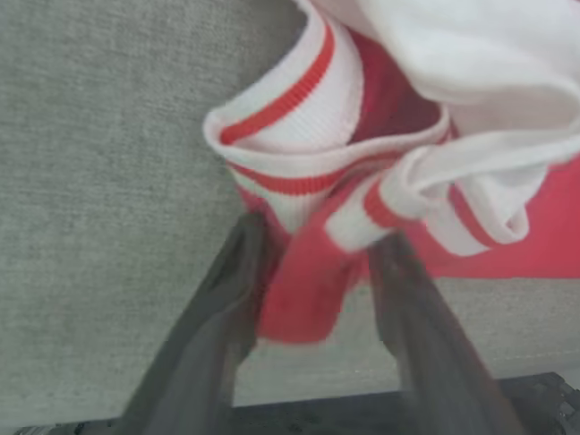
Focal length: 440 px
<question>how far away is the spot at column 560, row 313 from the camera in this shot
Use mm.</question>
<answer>193 mm</answer>
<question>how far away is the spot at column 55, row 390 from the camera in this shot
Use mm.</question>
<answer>126 mm</answer>
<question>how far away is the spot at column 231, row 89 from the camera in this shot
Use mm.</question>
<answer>117 mm</answer>
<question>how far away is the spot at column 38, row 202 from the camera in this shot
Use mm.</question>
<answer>110 mm</answer>
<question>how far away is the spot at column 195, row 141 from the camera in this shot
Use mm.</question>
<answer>117 mm</answer>
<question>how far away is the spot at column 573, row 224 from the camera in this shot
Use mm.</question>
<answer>167 mm</answer>
